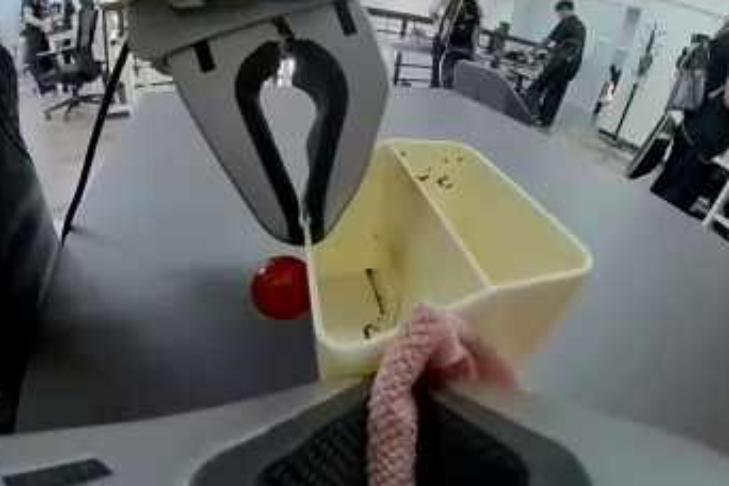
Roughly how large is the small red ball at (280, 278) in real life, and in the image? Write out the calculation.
Physical size ~ 2.8 cm
Edge pixels: (280, 256), (280, 318)
Apparent size = 318 - 256 = 62 px
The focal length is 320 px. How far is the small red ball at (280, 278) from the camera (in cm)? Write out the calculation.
Distance from the camera = focal length * physical size / apparent size = 320 * 2.8 / 62 = 14.5 cm
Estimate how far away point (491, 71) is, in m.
1.210
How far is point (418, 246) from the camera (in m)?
0.180
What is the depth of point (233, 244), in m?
0.246
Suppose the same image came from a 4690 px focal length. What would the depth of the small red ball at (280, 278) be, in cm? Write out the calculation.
Distance from the camera = focal length * physical size / apparent size = 4690 * 2.8 / 62 = 211.8 cm
